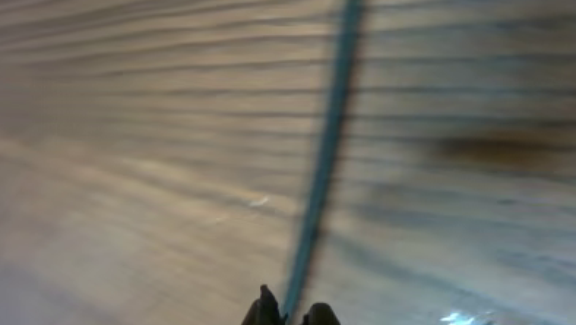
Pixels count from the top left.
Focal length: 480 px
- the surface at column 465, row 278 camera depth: 5 in
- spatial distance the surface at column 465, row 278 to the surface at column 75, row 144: 6 in
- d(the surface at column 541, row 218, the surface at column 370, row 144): 2 in
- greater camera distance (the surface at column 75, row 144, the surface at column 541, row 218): the surface at column 75, row 144
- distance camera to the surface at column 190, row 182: 7 in
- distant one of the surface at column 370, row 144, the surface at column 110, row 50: the surface at column 110, row 50
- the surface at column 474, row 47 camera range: 4 in
